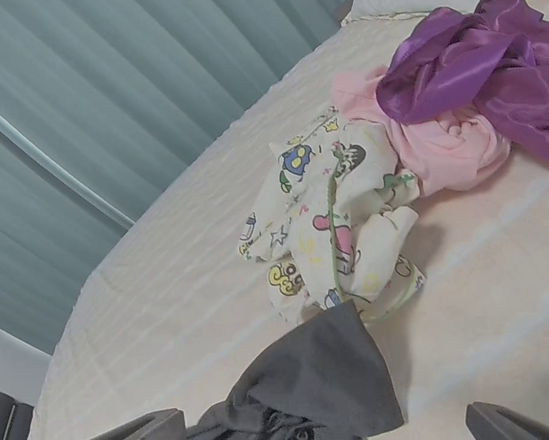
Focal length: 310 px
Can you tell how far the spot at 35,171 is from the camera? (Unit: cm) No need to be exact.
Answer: 143
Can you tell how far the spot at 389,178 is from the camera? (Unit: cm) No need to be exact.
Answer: 23
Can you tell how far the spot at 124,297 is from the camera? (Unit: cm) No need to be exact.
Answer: 76
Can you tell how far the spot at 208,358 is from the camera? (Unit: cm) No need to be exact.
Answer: 35
